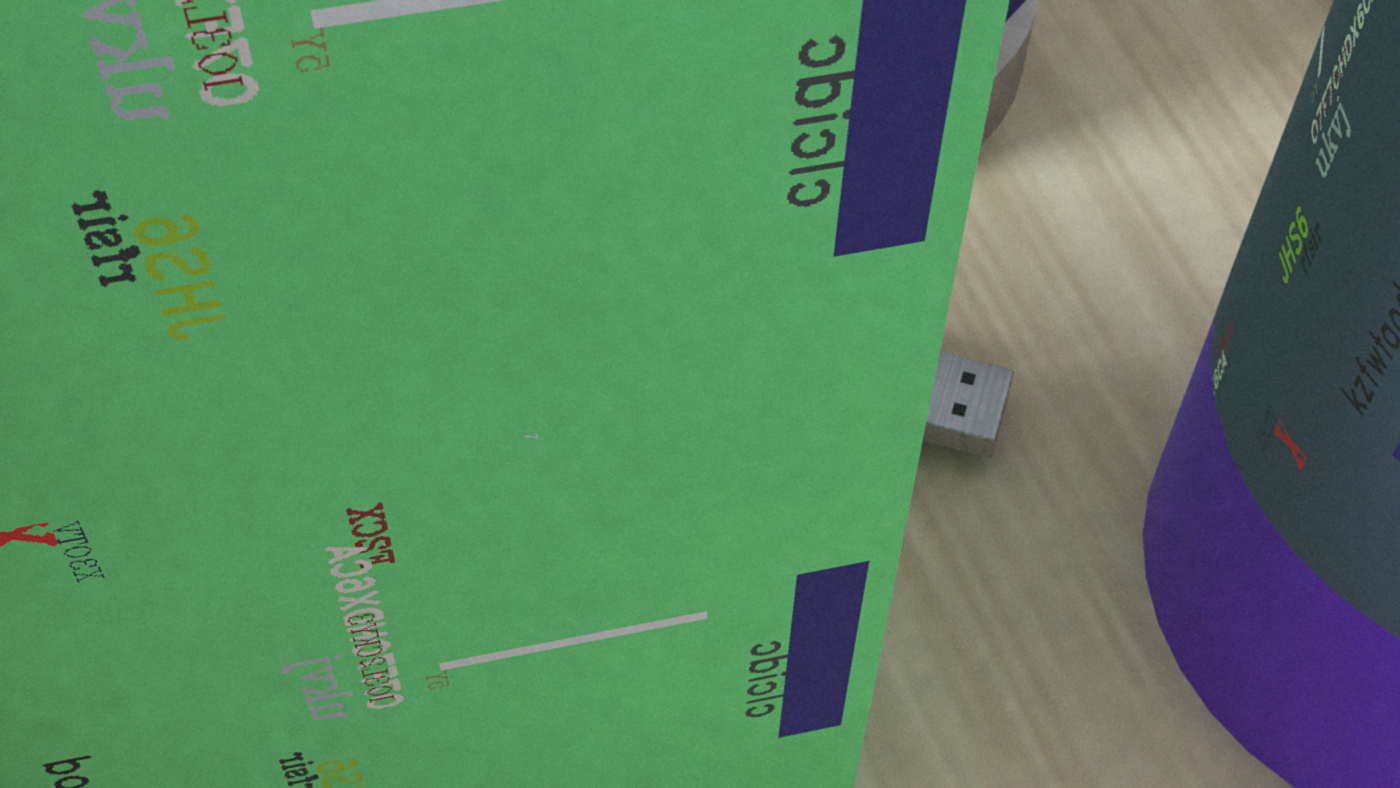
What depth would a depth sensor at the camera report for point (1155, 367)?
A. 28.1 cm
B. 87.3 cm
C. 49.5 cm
A.
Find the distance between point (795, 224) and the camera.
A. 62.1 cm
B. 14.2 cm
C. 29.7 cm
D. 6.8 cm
B.
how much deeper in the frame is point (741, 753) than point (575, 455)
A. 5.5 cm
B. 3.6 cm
A.
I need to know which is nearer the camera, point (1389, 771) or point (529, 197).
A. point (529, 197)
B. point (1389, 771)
A.
